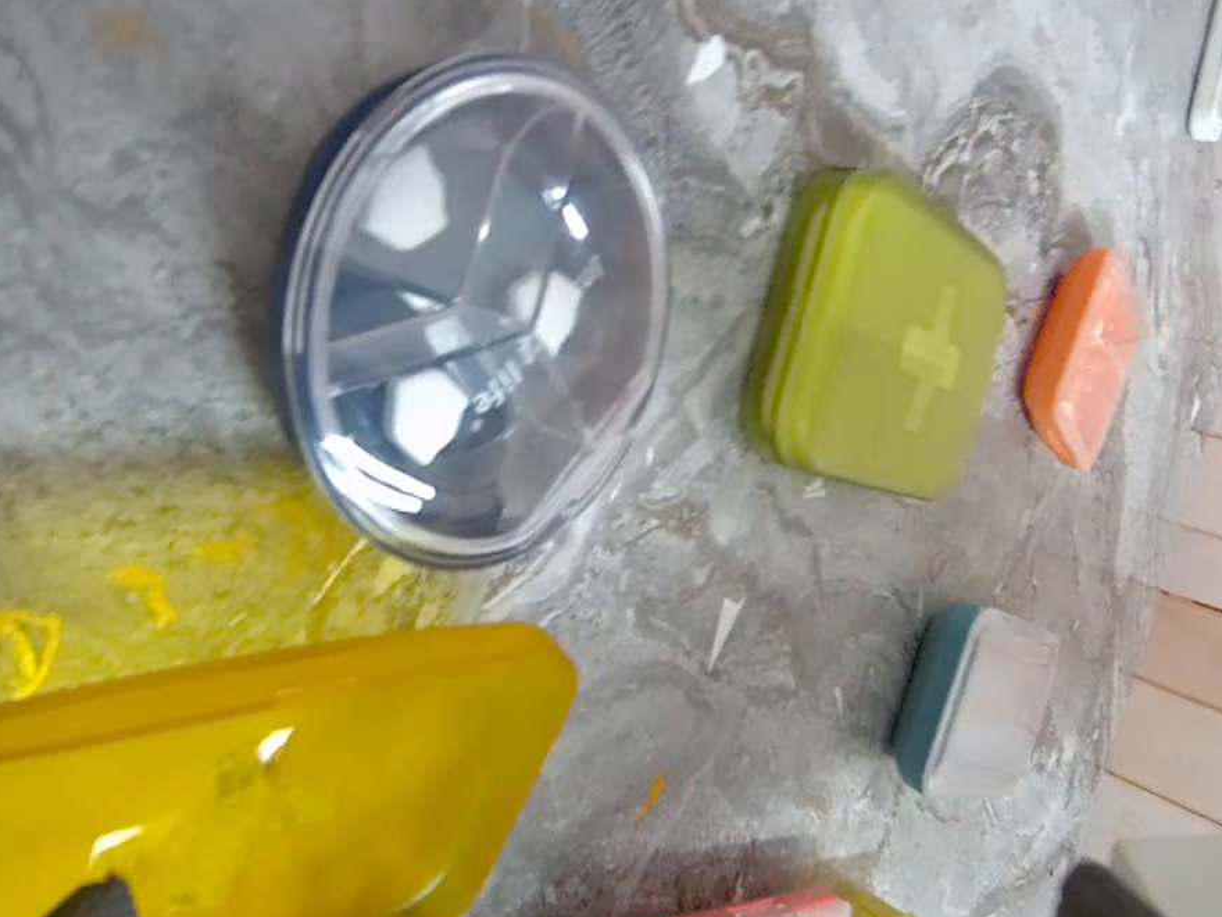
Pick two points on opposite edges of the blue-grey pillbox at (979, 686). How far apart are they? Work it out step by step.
Actual span ≈ 6.8 cm
Opposite edges: (946, 802), (1001, 611)
Span in pixels = √((1001 - 946)² + (802 - 611)²) = 199 px
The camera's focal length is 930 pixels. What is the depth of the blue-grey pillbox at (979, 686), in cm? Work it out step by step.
Depth = focal length · actual span / span in pixels = 930 · 6.8 / 199 = 31.8 cm
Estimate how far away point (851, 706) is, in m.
0.31
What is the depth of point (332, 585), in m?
0.15
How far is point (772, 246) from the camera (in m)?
0.22
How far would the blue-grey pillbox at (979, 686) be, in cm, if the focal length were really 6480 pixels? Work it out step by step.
Depth = focal length · actual span / span in pixels = 6480 · 6.8 / 199 = 221.4 cm
